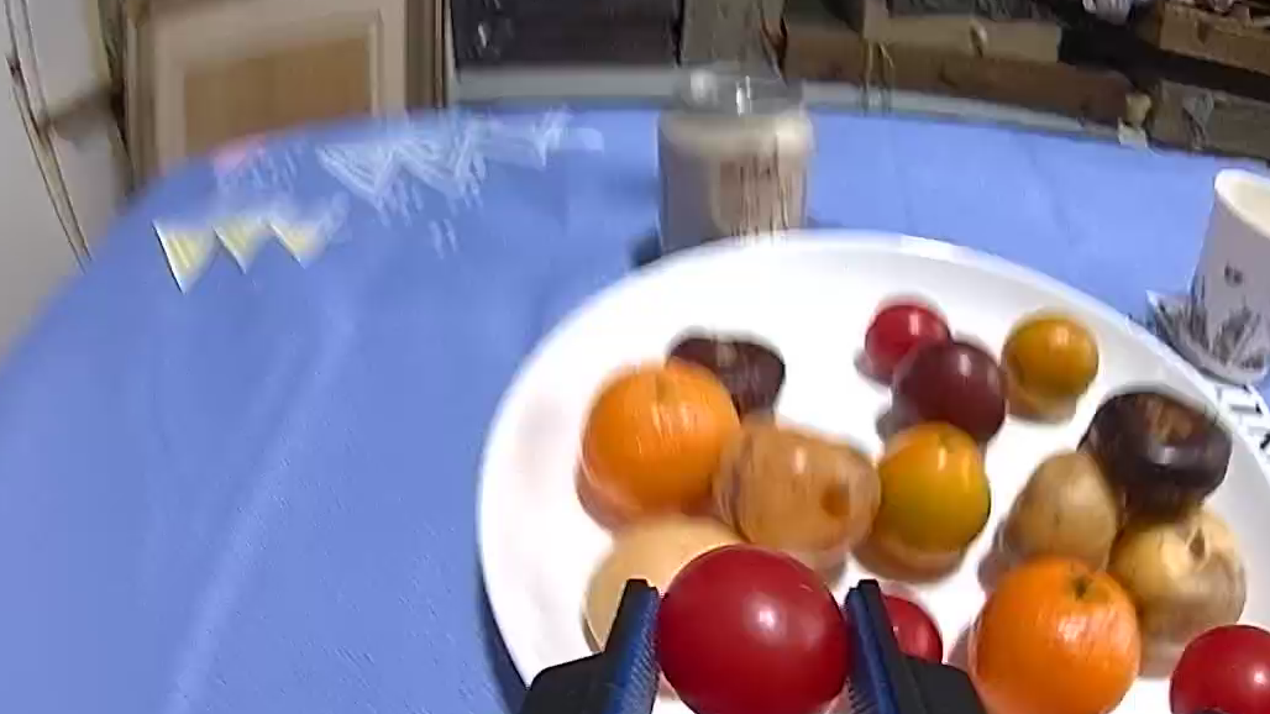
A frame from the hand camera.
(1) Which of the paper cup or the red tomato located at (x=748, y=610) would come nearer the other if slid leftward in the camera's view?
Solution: the paper cup
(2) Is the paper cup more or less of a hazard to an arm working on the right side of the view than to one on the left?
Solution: more
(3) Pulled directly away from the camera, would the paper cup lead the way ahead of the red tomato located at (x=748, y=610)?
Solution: yes
